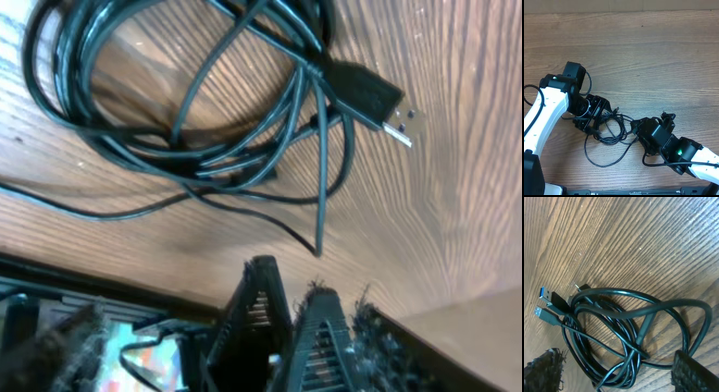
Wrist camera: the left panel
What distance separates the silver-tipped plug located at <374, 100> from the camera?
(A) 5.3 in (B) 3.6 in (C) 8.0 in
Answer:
(A)
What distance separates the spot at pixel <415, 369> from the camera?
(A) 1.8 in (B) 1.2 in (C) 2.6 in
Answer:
(C)
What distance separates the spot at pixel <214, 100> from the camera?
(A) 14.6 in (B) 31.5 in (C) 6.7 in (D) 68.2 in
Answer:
(C)
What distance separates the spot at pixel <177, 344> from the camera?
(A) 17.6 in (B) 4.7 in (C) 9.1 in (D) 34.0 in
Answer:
(A)
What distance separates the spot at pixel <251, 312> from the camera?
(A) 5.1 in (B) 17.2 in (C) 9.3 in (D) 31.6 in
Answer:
(C)
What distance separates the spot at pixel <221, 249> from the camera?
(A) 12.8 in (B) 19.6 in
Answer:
(A)
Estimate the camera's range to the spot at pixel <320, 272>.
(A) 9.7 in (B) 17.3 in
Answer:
(B)
